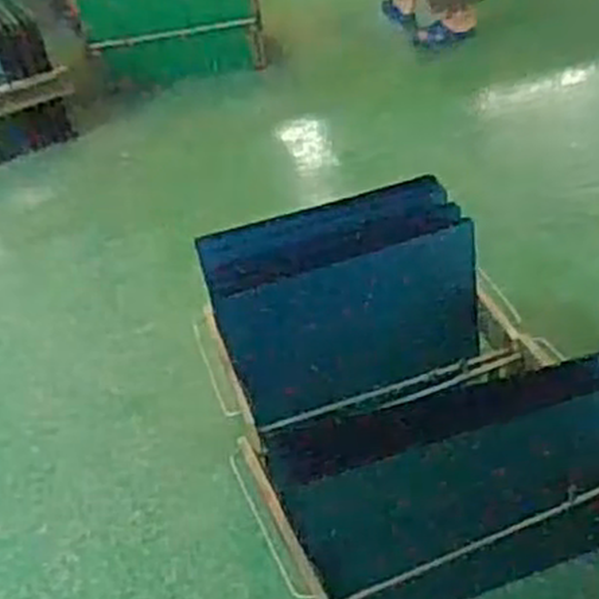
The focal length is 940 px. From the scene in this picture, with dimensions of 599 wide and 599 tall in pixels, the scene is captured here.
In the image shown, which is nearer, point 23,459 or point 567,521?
point 567,521

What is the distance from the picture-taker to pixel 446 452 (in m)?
1.786

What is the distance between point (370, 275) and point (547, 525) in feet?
2.336

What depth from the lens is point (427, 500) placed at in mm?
1811

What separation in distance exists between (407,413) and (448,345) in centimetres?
21.7

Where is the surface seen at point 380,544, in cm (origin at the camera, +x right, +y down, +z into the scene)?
(16.1, 49.2, 184.2)

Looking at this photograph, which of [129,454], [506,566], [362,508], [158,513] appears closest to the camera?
[506,566]

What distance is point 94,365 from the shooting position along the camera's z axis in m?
2.643

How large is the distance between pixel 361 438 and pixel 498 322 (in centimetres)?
41.8

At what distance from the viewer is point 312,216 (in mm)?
2175

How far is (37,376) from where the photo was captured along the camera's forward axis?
2.646 metres

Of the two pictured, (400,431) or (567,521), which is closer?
(567,521)

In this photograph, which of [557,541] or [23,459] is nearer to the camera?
[557,541]

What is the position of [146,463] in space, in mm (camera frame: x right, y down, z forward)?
(-353, 384, 2206)

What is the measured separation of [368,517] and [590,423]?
0.484 m

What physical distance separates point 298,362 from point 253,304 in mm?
165

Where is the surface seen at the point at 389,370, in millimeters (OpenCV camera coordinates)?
(206, 163, 2121)

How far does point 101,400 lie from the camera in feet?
8.178

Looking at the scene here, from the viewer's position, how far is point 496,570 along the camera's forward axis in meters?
1.651

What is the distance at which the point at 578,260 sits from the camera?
265.8cm

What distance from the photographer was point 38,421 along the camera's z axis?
8.137ft

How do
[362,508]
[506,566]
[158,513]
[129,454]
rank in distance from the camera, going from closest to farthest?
[506,566]
[362,508]
[158,513]
[129,454]

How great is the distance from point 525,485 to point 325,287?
26.74 inches
